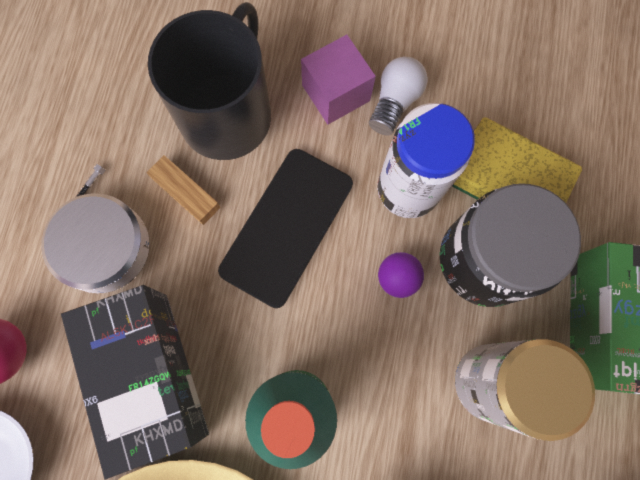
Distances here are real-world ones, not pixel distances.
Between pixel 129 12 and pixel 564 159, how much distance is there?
0.448 meters

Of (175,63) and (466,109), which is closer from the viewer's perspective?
(175,63)

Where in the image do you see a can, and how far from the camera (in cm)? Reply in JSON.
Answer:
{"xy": [95, 243], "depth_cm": 47.3}

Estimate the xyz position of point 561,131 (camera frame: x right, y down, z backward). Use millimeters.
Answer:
(235, -106, -538)

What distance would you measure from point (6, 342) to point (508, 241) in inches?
15.85

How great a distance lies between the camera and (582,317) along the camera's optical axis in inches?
18.71

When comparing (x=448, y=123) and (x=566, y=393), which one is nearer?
(x=566, y=393)

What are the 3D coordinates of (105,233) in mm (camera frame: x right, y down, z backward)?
(-184, -6, -475)

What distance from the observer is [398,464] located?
18.53 inches

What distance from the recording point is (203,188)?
1.709 ft

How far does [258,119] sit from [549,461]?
1.271 feet

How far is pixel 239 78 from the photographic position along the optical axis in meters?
0.541

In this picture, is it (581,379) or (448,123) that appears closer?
(581,379)

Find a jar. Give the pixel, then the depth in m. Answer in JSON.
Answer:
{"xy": [510, 246], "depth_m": 0.410}

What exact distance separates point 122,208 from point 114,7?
22.7 cm

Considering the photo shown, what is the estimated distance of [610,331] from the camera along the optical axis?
0.428 m

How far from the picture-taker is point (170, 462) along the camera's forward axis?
44.9cm

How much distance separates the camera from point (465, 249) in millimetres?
427

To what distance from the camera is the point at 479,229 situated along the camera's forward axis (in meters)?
0.412
